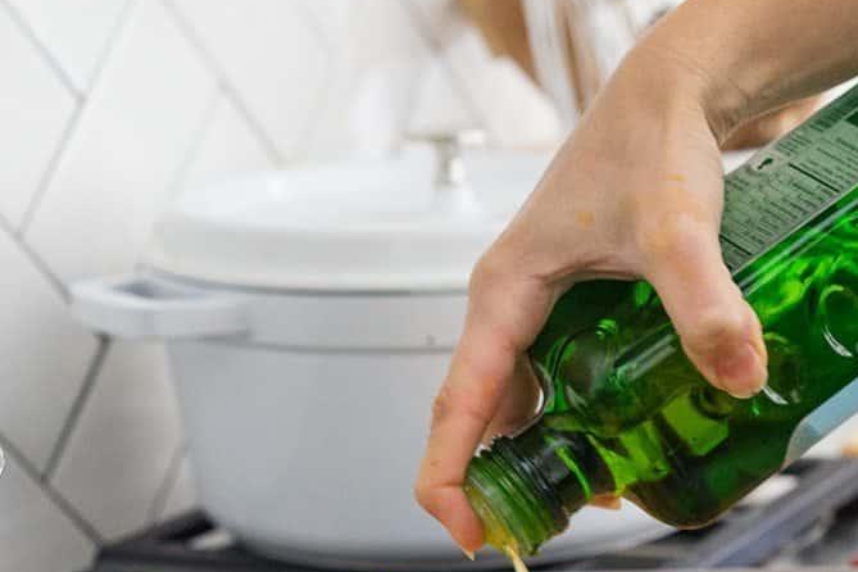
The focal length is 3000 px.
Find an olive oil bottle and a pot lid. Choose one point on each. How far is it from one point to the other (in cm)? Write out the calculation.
Olive oil bottle: at (815, 287), depth ~ 109.5 cm
Pot lid: at (350, 221), depth ~ 145.7 cm
Gap in the image plane ~ 22.3 cm
Depth gap = 145.7 - 109.5 = 36.2 cm
Straight-line distance = sqrt(gap in the image plane**2 + depth gap**2) = sqrt(22.3**2 + 36.2**2) = 42.5 cm
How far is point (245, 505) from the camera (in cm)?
144.3
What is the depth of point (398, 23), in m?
1.795
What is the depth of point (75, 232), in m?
1.510
